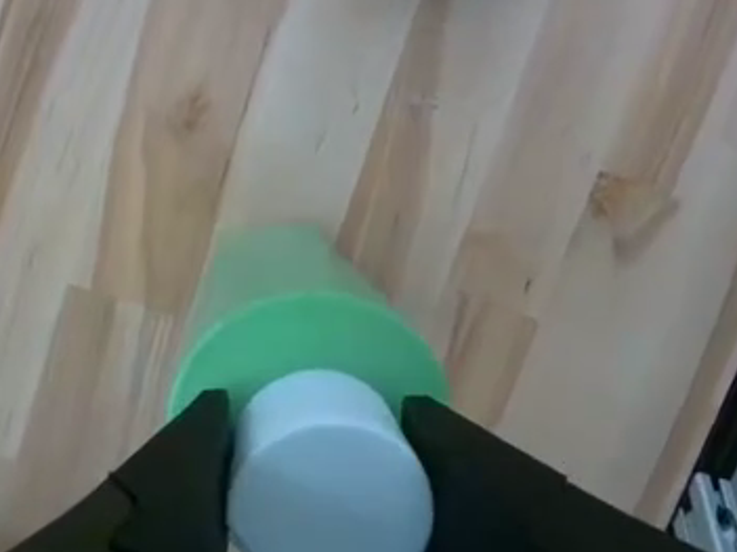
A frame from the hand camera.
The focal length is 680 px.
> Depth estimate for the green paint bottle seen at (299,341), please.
From where the picture was taken, the green paint bottle seen at (299,341) is about 0.109 m away.
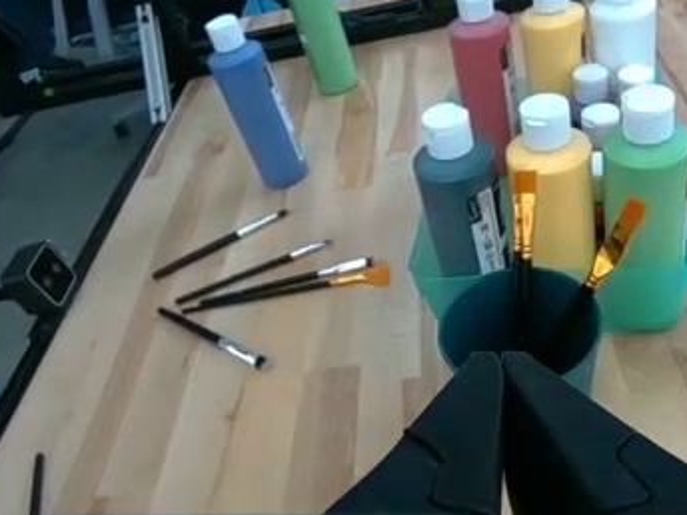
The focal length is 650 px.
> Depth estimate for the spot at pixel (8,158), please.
From where the picture was taken, the spot at pixel (8,158) is about 3.109 m away.
